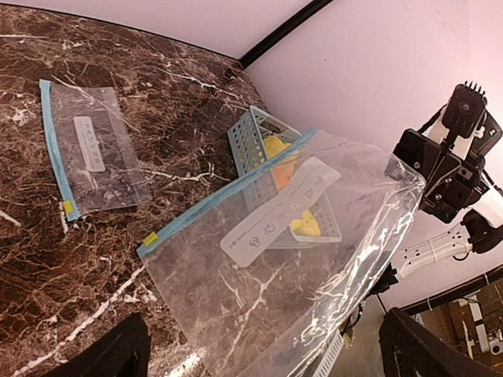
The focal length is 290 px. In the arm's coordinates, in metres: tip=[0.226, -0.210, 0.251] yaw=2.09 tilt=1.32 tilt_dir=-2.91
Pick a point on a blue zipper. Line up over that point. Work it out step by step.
Blue zipper: pixel (55, 154)
Spot straight below the gripper: (82, 349)
Offset right in the picture ≈ -0.112 m
Offset up in the picture ≈ 0.193 m
Picture right, in the arm's axes = (cos(yaw), sin(yaw)) = (cos(2.09), sin(2.09)) = (-0.496, 0.868)
Picture up, in the arm's axes = (-sin(yaw), cos(yaw)) = (-0.868, -0.496)
Move = offset right * picture right + offset up * picture up = -0.112 * (-0.496, 0.868) + 0.193 * (-0.868, -0.496) = (-0.112, -0.193) m
Goal = tip + move = (0.226, -0.210) + (-0.112, -0.193) = (0.114, -0.403) m
Distance to move = sqrt((-0.112)^2 + (-0.193)^2) = 0.223 m
Lined up before moving (within 0.02 m)? 0.223 >= 0.02, so no
